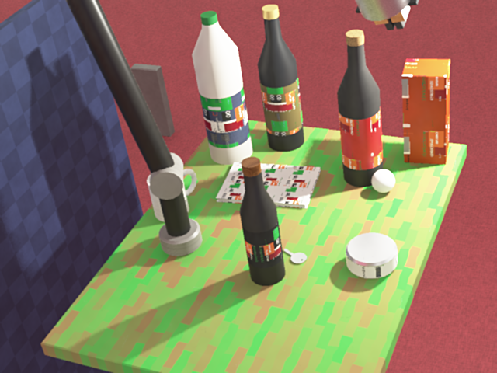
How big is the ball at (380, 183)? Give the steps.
Physical size ≈ 4.1 cm
Opposite edges: (375, 189), (391, 173)
Size in pixels = √((391 − 375)² + (189 − 173)²) = 23 px
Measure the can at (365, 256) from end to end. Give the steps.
Physical size ≈ 8.3 cm
Opposite edges: (345, 256), (397, 256)
Size in pixels = 397 − 345 = 52 px
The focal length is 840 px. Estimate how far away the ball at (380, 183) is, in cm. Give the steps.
Depth = focal length × physical size / size in pixels = 840 × 4.1 / 23 = 149.7 cm
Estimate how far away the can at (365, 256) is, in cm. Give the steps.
Depth = focal length × physical size / size in pixels = 840 × 8.3 / 52 = 134.1 cm
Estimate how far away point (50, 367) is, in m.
1.900
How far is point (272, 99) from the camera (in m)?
1.658
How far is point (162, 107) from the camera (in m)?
3.344
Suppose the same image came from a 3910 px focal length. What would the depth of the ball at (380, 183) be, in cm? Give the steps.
Depth = focal length × physical size / size in pixels = 3910 × 4.1 / 23 = 697.0 cm
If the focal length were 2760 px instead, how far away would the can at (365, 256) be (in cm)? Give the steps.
Depth = focal length × physical size / size in pixels = 2760 × 8.3 / 52 = 440.5 cm
